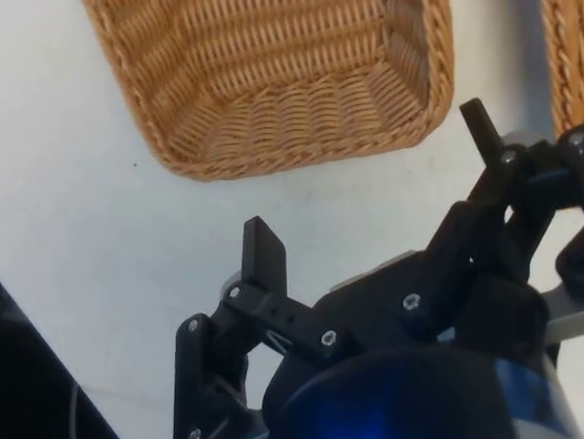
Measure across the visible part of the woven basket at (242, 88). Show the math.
Physical span ≈ 19.7 cm
Edge pixels: (124, 90), (451, 90)
Span in the image = 451 - 124 = 327 px
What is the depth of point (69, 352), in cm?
65.1
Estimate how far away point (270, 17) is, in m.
0.410
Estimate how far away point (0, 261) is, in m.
0.578
